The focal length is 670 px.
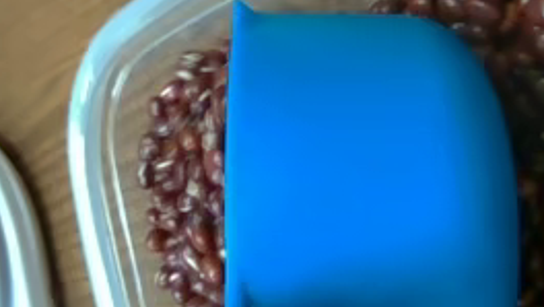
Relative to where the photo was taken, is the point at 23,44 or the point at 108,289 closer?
the point at 108,289

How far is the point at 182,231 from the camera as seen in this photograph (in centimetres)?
18.3

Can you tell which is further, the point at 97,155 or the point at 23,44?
the point at 23,44

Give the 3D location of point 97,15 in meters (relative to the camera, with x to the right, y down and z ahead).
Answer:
(-0.079, -0.062, 0.296)

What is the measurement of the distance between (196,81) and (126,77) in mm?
19

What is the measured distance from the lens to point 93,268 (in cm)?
18.9

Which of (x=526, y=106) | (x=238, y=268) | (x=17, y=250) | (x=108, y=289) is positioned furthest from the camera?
(x=17, y=250)

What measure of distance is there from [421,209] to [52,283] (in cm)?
28.4

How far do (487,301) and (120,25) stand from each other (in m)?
0.111

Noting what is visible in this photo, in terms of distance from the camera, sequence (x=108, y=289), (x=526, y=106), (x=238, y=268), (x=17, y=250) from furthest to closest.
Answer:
1. (x=17, y=250)
2. (x=108, y=289)
3. (x=526, y=106)
4. (x=238, y=268)

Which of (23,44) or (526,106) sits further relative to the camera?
(23,44)

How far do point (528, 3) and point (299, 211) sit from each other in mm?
73

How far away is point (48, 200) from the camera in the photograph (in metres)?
0.339

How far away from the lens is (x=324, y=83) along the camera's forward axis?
0.110 meters

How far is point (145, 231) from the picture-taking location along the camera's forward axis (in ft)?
0.644

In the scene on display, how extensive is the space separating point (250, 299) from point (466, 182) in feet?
0.126

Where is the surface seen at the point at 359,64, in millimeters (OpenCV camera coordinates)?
(15, -15, 114)

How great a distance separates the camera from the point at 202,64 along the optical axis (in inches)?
7.03

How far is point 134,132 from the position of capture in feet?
0.640

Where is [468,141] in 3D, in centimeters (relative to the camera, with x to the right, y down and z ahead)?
(3.2, -0.2, 10.9)

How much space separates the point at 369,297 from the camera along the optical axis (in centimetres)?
10.0

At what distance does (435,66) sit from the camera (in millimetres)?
115
